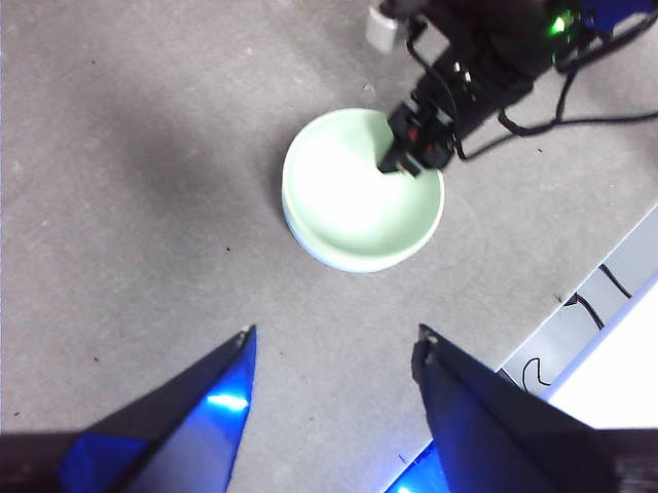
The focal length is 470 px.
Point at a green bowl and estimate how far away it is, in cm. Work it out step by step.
Pixel: (362, 220)
Edges: (299, 134), (413, 254)
Size in pixels = √((413 - 299)² + (254 - 134)²) = 166 px
True size ≈ 14.6 cm
Distance = focal length · true size / size in pixels = 470 · 14.6 / 166 = 41.3 cm
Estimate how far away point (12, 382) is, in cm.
39.6
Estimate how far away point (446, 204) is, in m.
0.485
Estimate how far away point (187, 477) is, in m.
0.085
